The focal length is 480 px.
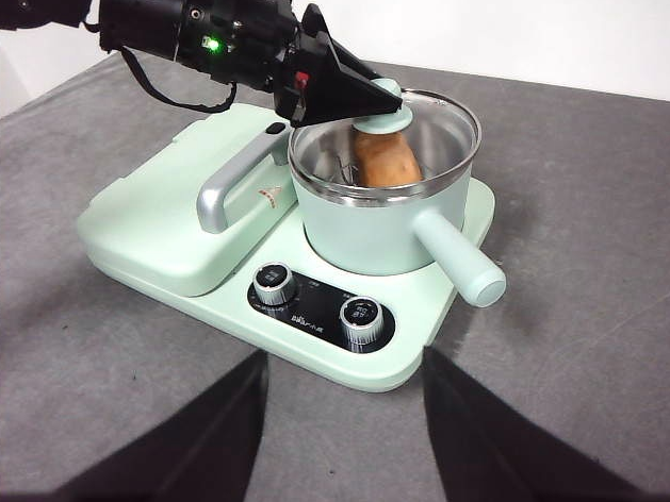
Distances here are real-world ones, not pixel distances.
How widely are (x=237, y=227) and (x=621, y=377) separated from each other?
33.9cm

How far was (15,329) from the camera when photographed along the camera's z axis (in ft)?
1.599

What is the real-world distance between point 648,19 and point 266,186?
0.528 m

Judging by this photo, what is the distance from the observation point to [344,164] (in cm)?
43.8

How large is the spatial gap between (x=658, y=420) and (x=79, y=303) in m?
0.529

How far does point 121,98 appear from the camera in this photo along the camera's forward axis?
81.9 cm

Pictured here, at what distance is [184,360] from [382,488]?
20.8 centimetres

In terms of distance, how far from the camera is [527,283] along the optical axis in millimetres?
451

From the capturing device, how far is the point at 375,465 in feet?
1.163

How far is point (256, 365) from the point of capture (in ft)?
0.361

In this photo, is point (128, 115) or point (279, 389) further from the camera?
point (128, 115)

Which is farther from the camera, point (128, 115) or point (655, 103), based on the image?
point (128, 115)

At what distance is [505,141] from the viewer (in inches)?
23.99

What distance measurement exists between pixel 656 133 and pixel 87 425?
69.0 centimetres

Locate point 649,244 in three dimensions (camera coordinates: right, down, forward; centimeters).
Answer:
(30.7, -0.7, 46.7)

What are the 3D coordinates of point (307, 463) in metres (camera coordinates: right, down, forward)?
(-0.021, 0.159, 0.362)

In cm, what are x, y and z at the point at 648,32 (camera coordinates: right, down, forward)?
(39.6, -27.7, 60.0)

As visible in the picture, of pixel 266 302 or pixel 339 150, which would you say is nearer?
pixel 266 302

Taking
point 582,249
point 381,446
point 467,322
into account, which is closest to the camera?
point 381,446

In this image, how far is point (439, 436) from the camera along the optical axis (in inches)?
4.07

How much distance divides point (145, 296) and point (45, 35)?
0.695m

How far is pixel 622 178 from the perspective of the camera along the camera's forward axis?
53.7 centimetres

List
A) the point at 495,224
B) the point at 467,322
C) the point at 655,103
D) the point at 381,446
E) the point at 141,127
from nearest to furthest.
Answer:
the point at 381,446 < the point at 467,322 < the point at 495,224 < the point at 655,103 < the point at 141,127
